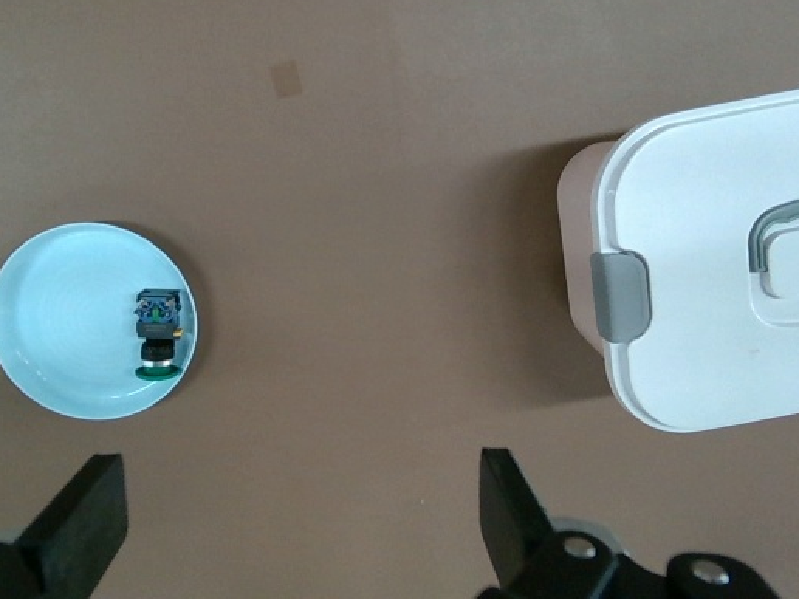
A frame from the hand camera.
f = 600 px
The vector from the blue plate seen at 62,338 to the grey clip seen at 618,294 has a length of 473 millimetres.
The physical width of the grey clip seen at 618,294 comes out to 37 millimetres.
At full length, the grey clip seen at 618,294 measures close to 67 millimetres.
